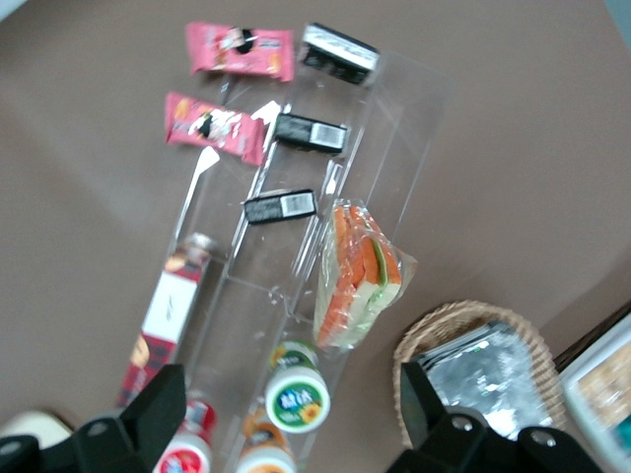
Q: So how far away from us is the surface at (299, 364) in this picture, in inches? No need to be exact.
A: 14 inches
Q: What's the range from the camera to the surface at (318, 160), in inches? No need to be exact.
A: 21 inches
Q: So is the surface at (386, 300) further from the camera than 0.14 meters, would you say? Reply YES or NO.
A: YES
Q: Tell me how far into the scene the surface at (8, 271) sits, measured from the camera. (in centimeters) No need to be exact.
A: 51 centimeters
